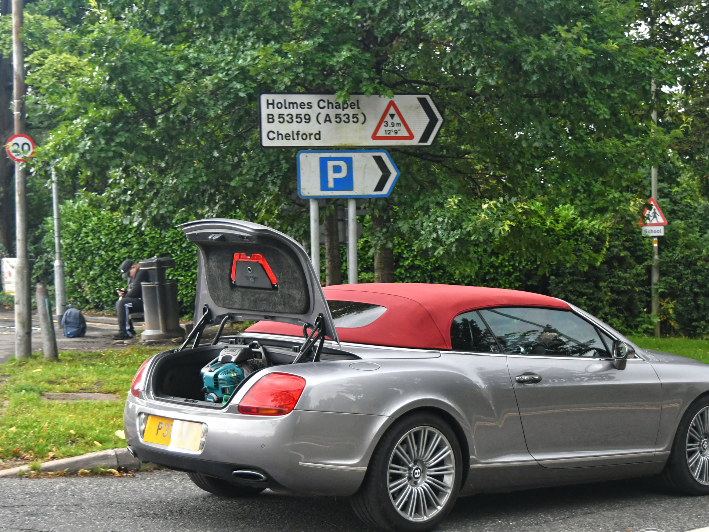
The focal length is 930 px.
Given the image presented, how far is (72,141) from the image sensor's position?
11650 mm

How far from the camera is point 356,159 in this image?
875cm

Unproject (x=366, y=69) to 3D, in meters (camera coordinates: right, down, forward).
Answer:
(0.14, -2.39, 11.37)

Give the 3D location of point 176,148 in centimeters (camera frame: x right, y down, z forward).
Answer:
(-231, -152, 1225)

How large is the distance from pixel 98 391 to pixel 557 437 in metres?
6.14

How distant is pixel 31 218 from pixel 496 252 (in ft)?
64.7

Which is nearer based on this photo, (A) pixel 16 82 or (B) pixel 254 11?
(B) pixel 254 11

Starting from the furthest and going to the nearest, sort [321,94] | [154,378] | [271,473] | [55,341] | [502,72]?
[55,341], [502,72], [321,94], [154,378], [271,473]

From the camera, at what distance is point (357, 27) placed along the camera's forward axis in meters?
11.8

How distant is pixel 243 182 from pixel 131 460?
5.65 metres

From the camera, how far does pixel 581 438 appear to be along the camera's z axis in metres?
5.86

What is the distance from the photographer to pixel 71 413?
8.59 m

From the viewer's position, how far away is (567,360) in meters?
5.95

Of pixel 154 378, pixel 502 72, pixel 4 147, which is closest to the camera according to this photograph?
pixel 154 378

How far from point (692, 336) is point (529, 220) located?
32.8ft

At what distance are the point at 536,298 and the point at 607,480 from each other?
1.44 meters

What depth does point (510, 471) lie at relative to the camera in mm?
5517

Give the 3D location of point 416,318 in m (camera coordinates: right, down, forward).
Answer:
(0.37, 0.31, 5.54)

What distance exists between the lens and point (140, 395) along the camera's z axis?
5713mm

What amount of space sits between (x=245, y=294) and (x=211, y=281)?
39 centimetres

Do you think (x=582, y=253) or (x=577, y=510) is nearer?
(x=577, y=510)

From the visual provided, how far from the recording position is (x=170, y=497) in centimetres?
617

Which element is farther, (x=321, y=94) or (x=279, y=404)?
(x=321, y=94)
